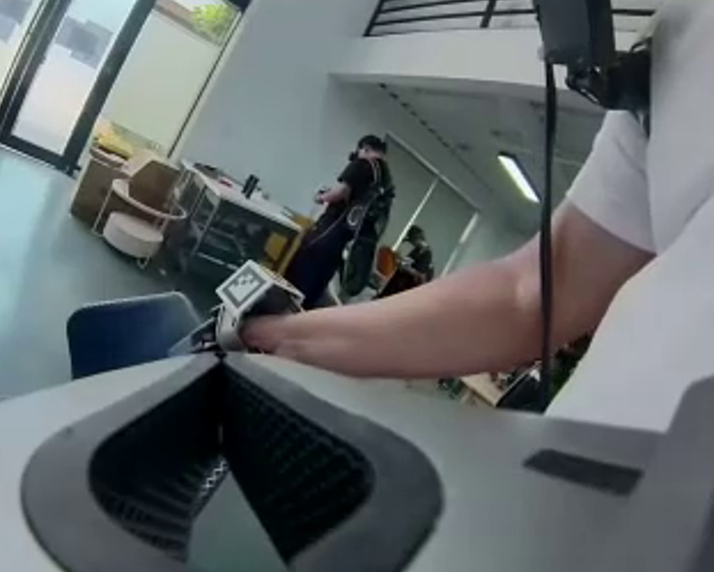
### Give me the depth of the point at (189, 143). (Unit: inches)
The point at (189, 143) sits about 121.4 in away.

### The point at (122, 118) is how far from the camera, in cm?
The depth is 267.9 cm.

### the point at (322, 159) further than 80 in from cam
yes

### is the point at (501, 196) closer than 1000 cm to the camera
yes

